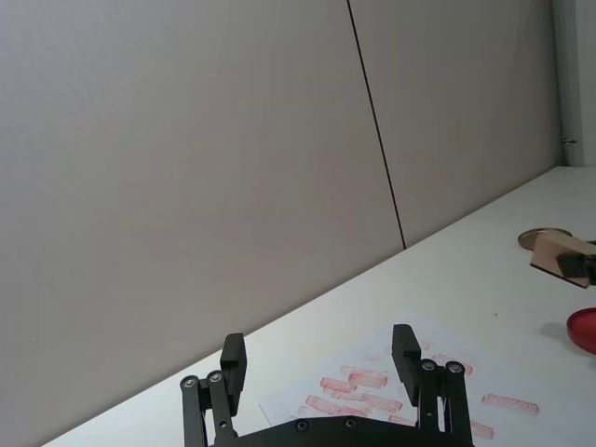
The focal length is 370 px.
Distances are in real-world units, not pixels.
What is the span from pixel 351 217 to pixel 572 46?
557 mm

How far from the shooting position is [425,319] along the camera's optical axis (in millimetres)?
417

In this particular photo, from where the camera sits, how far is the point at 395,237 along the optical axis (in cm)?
58.0

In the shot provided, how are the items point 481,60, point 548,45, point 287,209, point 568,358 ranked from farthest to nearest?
point 548,45, point 481,60, point 287,209, point 568,358

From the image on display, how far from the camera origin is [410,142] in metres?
0.570

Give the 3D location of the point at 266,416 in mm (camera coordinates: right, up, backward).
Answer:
(-30, -185, -339)

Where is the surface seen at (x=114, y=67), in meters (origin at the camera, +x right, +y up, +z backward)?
(-0.191, 0.155, -0.374)

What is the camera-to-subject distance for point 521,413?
0.285 meters

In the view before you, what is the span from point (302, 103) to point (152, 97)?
18.3 centimetres

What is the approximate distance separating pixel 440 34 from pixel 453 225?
30.8 centimetres

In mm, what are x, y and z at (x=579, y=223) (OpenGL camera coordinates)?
(413, -8, -536)

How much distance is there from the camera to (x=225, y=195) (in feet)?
1.462

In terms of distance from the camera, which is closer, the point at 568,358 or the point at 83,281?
the point at 568,358

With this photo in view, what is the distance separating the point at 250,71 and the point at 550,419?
445mm

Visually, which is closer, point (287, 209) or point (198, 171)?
point (198, 171)

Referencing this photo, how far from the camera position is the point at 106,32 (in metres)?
0.367

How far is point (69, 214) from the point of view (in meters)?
0.372

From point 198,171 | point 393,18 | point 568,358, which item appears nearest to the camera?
point 568,358

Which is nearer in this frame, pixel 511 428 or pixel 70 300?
pixel 511 428

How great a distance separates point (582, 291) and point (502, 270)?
0.087m

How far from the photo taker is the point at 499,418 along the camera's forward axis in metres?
0.286

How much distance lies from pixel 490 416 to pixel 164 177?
38.5cm

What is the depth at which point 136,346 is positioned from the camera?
1.368ft
